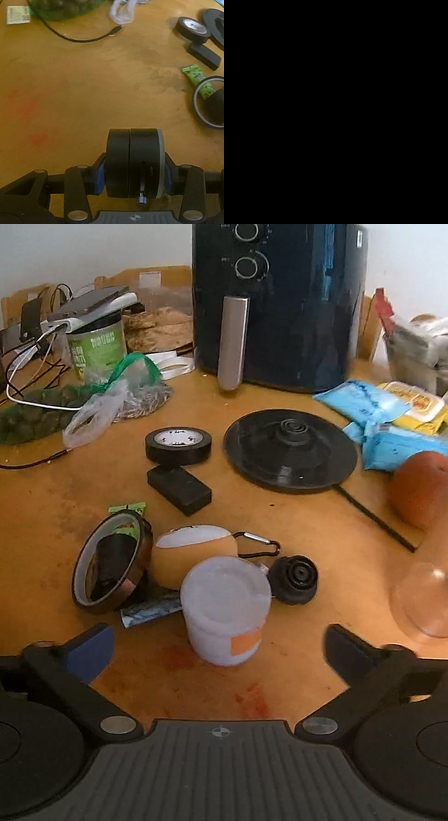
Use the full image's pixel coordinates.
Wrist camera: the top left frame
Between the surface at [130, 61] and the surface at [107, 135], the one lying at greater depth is the surface at [130, 61].
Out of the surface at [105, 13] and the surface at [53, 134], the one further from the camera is the surface at [105, 13].
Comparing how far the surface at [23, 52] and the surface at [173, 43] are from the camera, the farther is the surface at [173, 43].
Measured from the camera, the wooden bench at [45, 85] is twenty-six centimetres away.
